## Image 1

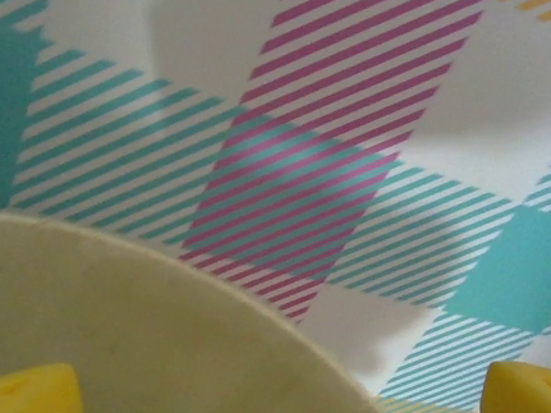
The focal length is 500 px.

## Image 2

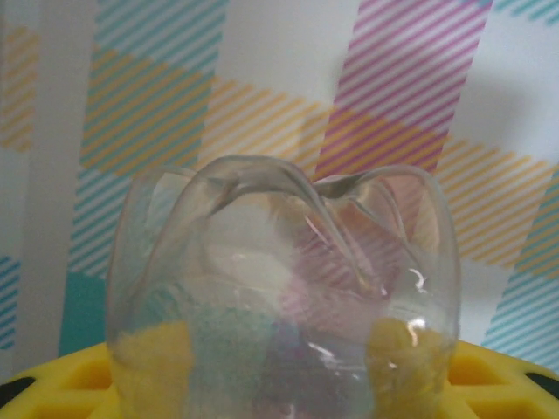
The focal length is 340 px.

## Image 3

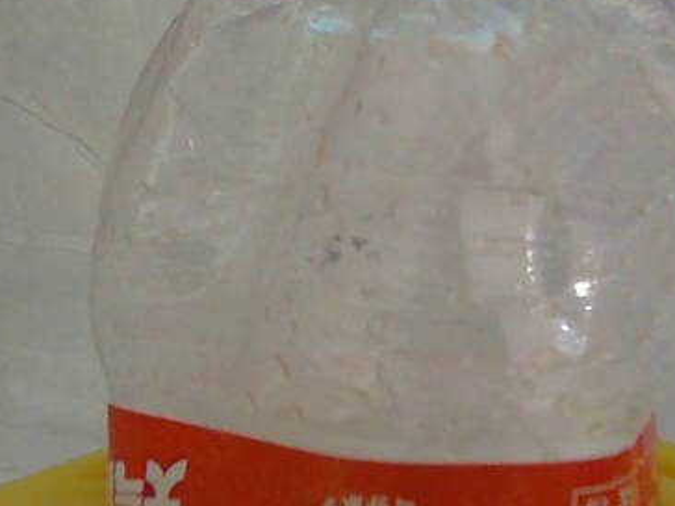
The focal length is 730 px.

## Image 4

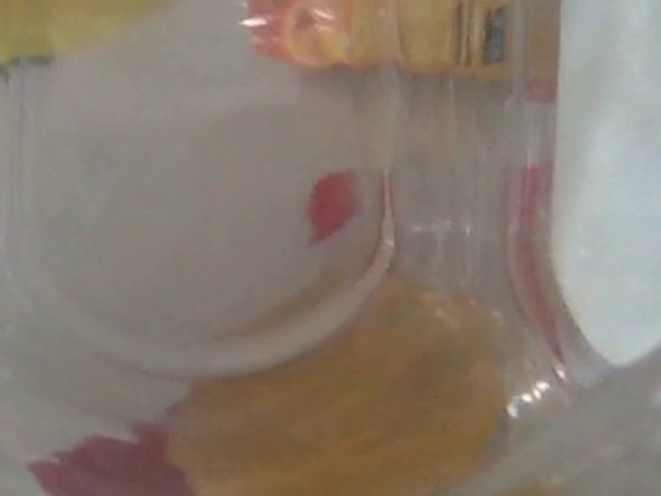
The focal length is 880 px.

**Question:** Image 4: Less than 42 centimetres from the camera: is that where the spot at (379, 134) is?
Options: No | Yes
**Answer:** Yes

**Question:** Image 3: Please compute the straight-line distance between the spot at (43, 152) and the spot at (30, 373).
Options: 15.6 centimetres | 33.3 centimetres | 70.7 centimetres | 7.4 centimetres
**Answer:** 7.4 centimetres

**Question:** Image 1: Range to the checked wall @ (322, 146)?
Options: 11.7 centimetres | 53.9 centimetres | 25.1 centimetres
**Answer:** 25.1 centimetres

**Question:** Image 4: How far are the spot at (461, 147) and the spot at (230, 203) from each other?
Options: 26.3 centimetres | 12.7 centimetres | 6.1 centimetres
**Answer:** 6.1 centimetres

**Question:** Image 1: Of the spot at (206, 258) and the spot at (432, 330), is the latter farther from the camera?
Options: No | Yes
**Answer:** Yes

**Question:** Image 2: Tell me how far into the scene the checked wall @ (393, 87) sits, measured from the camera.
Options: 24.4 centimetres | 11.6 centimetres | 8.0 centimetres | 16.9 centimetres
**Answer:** 24.4 centimetres

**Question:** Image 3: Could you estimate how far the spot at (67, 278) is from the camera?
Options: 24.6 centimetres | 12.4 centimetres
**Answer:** 24.6 centimetres

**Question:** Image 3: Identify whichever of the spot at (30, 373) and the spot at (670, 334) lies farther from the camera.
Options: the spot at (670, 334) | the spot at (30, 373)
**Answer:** the spot at (670, 334)

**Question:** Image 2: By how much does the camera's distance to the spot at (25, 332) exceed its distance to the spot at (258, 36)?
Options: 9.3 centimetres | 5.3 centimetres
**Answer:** 5.3 centimetres

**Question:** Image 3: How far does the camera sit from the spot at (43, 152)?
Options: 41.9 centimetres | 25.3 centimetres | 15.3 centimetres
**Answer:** 25.3 centimetres

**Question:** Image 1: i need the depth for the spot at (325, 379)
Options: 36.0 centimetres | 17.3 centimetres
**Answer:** 17.3 centimetres

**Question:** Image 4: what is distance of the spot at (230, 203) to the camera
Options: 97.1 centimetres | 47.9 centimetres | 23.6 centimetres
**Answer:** 23.6 centimetres

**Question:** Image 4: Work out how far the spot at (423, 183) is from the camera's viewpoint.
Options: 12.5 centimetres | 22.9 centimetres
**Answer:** 22.9 centimetres

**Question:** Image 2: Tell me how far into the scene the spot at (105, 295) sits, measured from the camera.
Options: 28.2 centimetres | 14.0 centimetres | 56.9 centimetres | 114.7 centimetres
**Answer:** 28.2 centimetres

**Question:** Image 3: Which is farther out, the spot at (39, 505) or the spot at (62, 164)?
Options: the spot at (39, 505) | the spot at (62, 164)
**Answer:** the spot at (62, 164)

